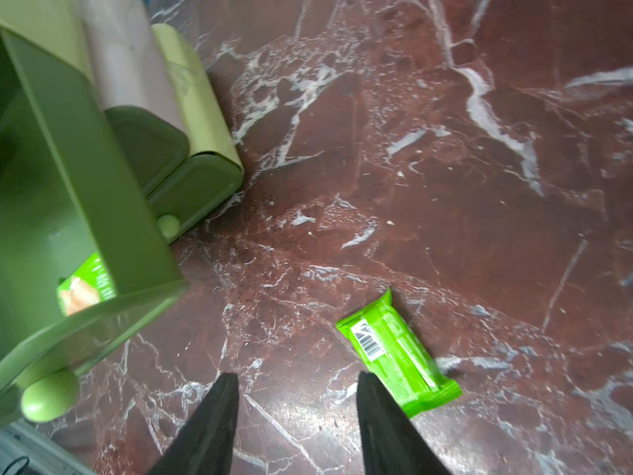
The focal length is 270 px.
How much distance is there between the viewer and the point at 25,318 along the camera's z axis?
19.1 cm

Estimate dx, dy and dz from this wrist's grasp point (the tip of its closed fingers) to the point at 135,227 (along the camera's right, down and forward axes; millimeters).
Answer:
(-82, -54, 28)

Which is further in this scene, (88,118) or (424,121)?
(424,121)

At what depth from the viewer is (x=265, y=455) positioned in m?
0.249

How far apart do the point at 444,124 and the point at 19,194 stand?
1.132 ft

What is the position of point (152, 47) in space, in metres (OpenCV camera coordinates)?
(-0.158, -0.171, 0.242)

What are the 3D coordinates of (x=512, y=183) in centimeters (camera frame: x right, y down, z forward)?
(13.9, -3.6, 20.4)

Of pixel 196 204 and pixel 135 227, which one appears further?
pixel 196 204

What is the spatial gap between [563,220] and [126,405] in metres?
0.489

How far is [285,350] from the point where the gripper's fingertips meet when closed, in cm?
17.0

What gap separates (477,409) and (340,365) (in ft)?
0.323

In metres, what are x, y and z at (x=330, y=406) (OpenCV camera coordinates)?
(0.011, 0.134, 0.232)

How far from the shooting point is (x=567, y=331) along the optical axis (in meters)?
0.182

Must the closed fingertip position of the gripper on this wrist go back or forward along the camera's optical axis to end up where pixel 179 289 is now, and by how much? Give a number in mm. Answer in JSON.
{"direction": "forward", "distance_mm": 34}

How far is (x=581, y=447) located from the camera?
6.79 inches

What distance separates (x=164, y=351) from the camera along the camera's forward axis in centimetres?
32.0

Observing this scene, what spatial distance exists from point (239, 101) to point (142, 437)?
0.406 m

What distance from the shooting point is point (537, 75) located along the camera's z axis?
0.677 ft

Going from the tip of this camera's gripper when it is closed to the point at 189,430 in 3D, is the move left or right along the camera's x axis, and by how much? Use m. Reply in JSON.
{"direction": "left", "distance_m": 0.025}

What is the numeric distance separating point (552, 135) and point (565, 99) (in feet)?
0.081

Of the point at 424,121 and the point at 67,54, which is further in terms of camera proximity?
the point at 424,121

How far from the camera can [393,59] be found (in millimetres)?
252

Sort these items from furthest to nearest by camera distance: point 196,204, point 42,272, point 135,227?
point 196,204 > point 42,272 > point 135,227

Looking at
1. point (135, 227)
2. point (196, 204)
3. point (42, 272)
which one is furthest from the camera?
point (196, 204)

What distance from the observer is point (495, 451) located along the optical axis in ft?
0.613

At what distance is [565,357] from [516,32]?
0.719ft

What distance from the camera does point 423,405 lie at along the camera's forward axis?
192 mm
